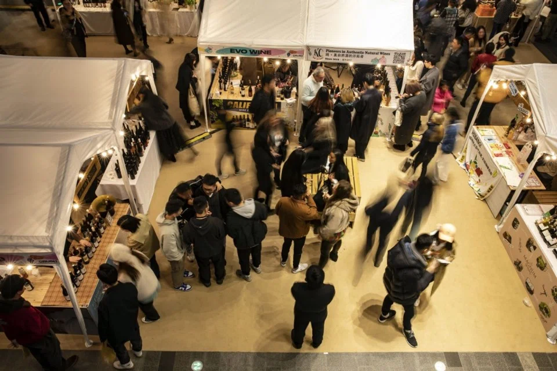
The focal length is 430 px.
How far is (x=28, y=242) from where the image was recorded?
3.77m

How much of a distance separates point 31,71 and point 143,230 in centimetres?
276

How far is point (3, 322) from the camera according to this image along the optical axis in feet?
14.3

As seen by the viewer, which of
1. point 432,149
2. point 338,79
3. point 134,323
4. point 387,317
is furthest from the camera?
point 338,79

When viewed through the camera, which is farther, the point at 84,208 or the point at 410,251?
the point at 84,208

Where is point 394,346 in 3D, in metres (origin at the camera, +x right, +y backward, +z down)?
(1.32, -4.83, 1.83)

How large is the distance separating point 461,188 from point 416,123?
57.4 inches

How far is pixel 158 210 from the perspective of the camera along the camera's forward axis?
6285 mm

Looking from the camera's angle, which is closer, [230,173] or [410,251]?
[410,251]

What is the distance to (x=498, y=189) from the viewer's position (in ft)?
20.8

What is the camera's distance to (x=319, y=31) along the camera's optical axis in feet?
23.3

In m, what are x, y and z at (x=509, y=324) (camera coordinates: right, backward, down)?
(2.76, -5.09, 1.67)

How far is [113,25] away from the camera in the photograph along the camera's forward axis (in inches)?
414

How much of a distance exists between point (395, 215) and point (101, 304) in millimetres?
3444

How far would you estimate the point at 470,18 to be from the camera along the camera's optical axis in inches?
401

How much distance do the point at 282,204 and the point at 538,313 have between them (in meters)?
3.43

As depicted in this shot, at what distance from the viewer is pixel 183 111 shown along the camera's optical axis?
7.81m

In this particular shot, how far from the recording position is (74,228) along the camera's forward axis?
16.3 feet

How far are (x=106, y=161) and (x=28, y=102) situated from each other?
1391 millimetres

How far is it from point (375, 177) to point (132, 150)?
12.6 feet

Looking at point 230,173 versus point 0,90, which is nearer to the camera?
point 0,90

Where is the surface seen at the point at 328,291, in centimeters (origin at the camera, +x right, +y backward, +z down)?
(46, -398, 100)

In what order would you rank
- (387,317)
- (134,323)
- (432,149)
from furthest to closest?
(432,149) > (387,317) > (134,323)
